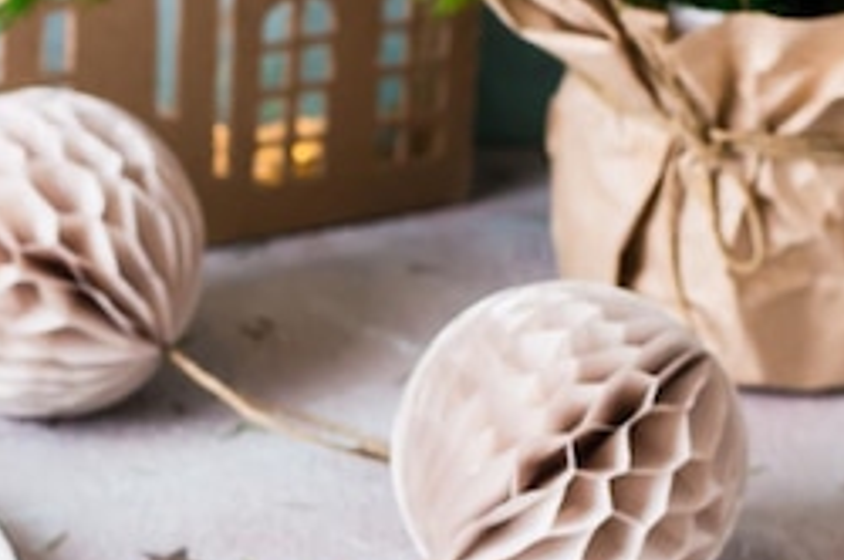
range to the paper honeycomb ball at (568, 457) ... 104.4cm
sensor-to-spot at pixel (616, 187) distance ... 119.3cm
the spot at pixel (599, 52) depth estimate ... 116.4cm
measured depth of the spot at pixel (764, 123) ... 115.3cm
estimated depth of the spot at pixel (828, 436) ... 118.4cm
